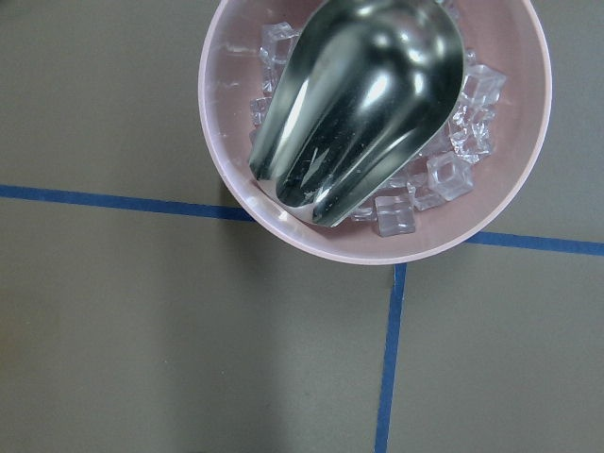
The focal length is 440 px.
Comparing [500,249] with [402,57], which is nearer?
[402,57]

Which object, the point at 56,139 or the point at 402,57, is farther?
the point at 56,139

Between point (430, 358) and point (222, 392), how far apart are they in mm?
171

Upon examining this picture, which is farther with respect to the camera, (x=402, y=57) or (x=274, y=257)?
(x=274, y=257)

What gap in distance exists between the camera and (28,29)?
0.346 meters

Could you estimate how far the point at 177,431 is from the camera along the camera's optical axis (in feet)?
1.170

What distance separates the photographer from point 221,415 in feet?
1.166

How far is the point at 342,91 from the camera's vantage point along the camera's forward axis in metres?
0.266

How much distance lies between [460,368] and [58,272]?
33.3 cm

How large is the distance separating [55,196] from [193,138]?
12.2 centimetres

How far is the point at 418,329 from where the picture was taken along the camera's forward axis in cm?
35.0

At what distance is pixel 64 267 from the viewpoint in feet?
1.158

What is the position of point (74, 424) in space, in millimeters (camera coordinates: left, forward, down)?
(188, 358, 164)

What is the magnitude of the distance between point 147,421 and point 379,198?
26.0cm

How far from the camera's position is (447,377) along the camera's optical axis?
1.151 ft

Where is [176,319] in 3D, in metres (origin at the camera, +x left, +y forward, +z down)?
(0.102, 0.353, 0.076)

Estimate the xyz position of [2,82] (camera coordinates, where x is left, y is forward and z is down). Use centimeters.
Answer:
(24.1, 34.8, -11.4)

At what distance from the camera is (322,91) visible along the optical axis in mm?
266

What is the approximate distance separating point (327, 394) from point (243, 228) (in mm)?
150

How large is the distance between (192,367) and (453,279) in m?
0.222

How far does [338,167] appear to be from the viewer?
0.915 feet
